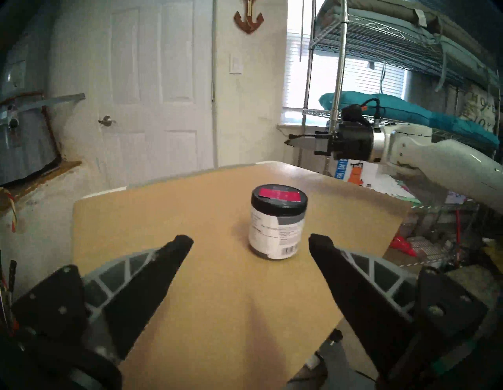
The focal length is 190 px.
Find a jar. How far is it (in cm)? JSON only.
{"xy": [277, 225], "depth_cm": 22.3}
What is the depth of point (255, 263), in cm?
24.1
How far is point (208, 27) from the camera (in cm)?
97.2
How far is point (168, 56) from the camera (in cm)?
103.4
